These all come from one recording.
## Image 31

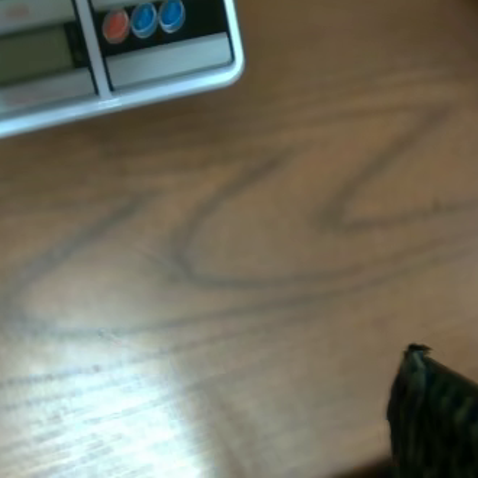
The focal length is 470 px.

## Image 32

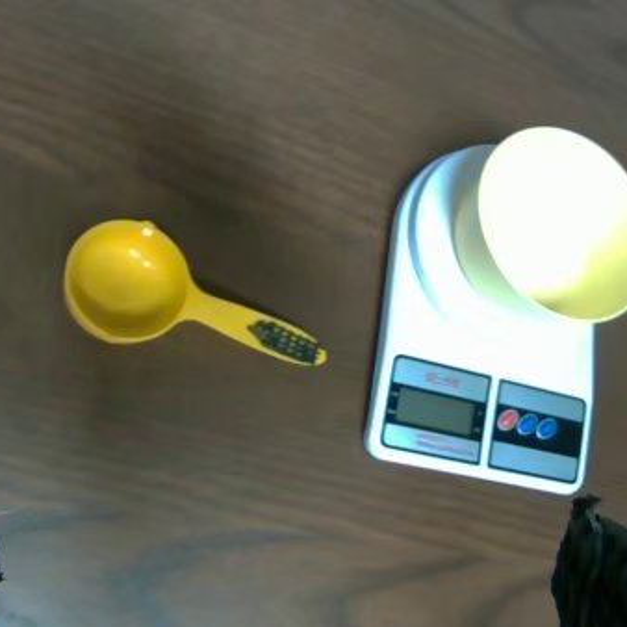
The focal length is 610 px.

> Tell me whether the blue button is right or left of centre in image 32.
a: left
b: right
b
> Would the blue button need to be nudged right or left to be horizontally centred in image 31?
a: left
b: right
b
